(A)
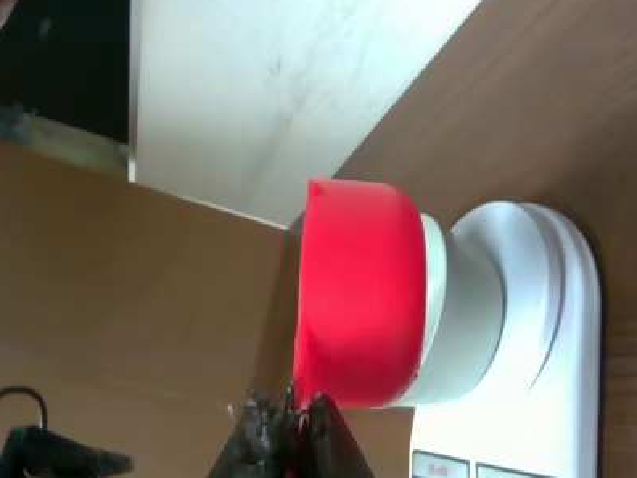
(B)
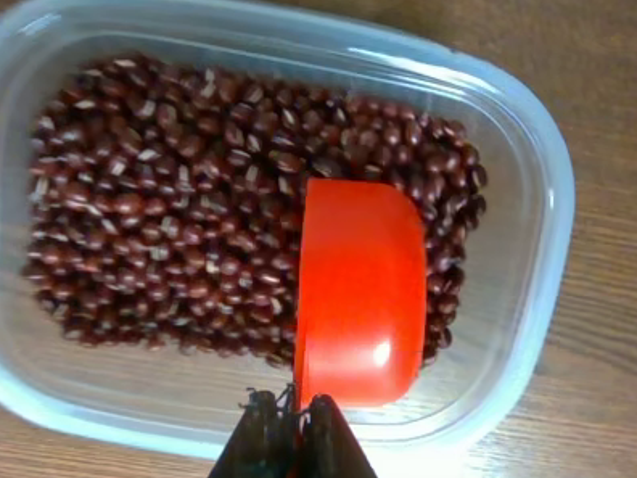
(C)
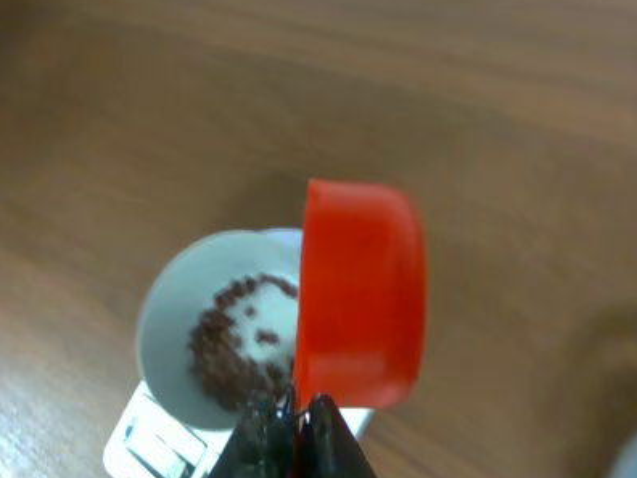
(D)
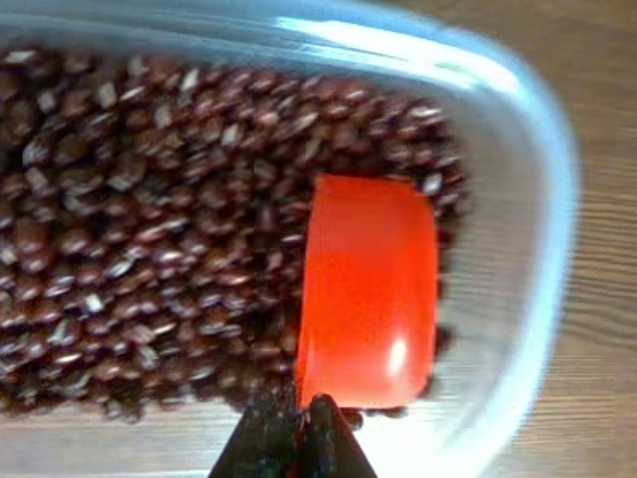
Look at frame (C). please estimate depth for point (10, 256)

19.7 inches

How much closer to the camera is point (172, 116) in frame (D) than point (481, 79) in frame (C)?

11.4 inches

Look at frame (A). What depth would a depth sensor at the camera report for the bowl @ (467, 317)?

10.8 inches

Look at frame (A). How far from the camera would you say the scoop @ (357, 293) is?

4.1 inches

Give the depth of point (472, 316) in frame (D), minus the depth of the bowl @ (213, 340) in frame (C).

-5.6 inches

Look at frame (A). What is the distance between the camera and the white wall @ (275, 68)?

28.1 inches

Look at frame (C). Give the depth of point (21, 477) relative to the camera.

16.1 inches

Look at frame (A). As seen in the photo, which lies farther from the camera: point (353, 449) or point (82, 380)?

point (82, 380)

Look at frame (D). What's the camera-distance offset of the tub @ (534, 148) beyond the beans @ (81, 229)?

3.1 inches

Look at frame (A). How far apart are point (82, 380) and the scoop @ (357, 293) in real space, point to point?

39.9 inches

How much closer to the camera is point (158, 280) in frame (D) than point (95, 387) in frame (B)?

3.1 inches

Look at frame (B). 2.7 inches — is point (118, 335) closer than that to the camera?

nope

